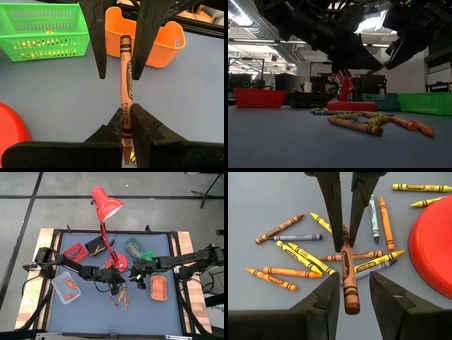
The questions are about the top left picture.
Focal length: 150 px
<question>At what distance from the camera does the brown crayon at pixel (126, 74) appear (meters)?</question>
<answer>About 0.107 m</answer>
<question>What's the depth to the point at (95, 12) (meters)?</question>
<answer>About 0.100 m</answer>
<question>distance from camera to the point at (104, 123) (meters)?</question>
<answer>About 0.205 m</answer>
